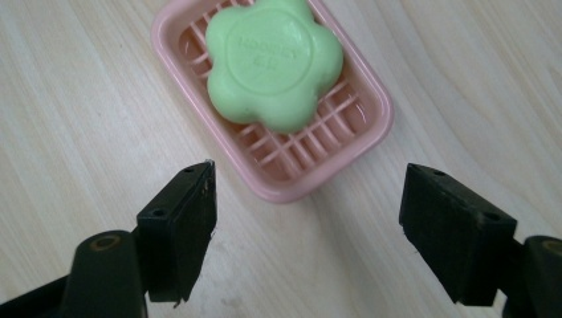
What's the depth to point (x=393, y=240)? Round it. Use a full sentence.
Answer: From where the picture was taken, point (x=393, y=240) is about 17 cm away.
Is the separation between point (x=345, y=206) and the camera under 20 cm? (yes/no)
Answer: Yes.
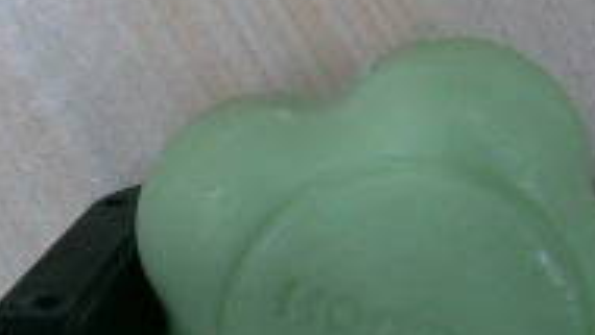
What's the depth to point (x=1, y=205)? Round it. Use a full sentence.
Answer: From where the picture was taken, point (x=1, y=205) is about 10 cm away.
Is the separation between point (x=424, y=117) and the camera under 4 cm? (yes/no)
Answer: No.
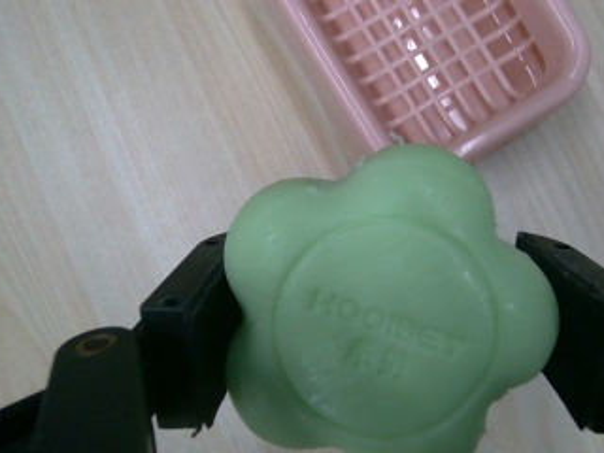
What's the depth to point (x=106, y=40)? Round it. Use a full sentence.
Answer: From where the picture was taken, point (x=106, y=40) is about 18 cm away.
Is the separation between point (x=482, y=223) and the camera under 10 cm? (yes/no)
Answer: Yes.
